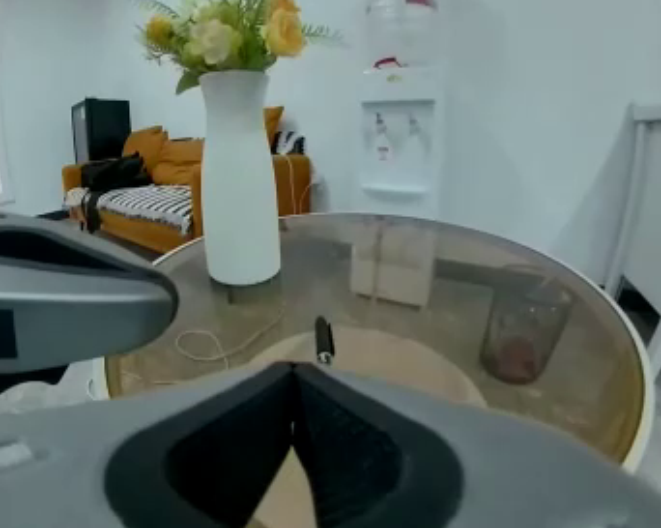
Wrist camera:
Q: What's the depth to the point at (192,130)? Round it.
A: ~67 in.
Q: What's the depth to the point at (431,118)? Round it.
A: ~33 in.
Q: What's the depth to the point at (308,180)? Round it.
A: ~55 in.
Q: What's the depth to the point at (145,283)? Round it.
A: ~4 in.
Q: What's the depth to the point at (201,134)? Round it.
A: ~66 in.
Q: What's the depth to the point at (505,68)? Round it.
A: ~35 in.
